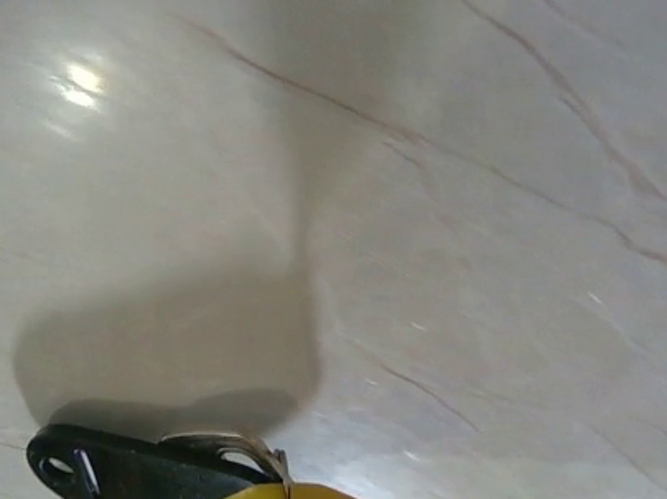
Input: camera to the surface at [107, 2] distance pls
(Unit: centimeters)
Output: around 7 centimeters
Input: From where this photo was taken, how far away is the key @ [129, 471] in centimeters?
Output: around 11 centimeters
Input: Which is closer to where the photo was taken from, the surface at [137, 13] or the surface at [536, 438]?
Output: the surface at [137, 13]
